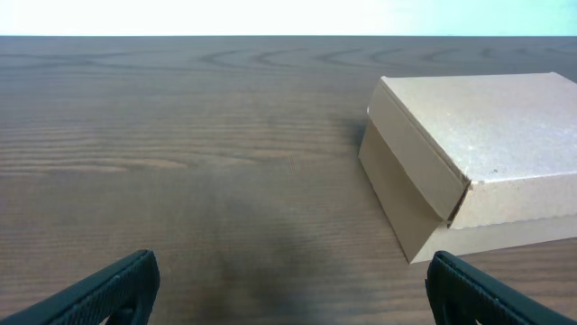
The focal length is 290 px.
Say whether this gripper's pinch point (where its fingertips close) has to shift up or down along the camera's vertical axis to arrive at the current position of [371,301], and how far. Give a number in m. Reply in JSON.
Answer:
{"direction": "down", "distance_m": 0.071}

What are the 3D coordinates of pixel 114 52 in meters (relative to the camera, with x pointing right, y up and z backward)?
(-0.295, 0.184, -0.484)

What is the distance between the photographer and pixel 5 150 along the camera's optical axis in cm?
31.2

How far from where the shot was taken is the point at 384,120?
0.841ft

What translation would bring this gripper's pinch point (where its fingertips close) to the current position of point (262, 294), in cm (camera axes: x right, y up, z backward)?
(-2.0, -6.5, -12.5)

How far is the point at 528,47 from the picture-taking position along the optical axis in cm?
60.5

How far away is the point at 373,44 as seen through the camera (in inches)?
22.32

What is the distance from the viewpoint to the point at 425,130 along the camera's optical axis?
0.206 m

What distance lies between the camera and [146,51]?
1.619 feet

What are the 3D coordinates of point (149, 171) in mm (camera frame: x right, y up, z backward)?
(-146, -9, -301)

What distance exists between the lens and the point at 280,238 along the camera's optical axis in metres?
0.255

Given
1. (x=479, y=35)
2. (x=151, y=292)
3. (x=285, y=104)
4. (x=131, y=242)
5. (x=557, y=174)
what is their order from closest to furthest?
1. (x=151, y=292)
2. (x=557, y=174)
3. (x=131, y=242)
4. (x=285, y=104)
5. (x=479, y=35)

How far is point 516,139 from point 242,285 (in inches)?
8.84

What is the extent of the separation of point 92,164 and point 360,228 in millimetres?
280

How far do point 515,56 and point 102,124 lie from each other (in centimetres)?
72.4

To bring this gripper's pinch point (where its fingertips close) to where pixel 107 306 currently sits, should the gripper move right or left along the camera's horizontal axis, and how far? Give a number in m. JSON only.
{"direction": "left", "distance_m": 0.044}

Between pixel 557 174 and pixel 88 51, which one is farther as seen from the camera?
pixel 88 51

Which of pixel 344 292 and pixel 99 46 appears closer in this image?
pixel 344 292

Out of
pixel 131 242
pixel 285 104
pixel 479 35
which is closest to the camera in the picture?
pixel 131 242

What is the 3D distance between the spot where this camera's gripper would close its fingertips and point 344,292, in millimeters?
152

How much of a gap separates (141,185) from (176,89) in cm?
17.9

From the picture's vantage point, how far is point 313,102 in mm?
410

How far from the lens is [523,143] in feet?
0.653

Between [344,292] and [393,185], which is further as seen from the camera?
[393,185]

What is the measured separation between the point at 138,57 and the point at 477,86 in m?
0.481

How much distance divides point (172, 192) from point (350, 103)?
0.867ft

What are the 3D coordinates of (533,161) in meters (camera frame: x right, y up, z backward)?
(0.155, 0.001, -0.185)
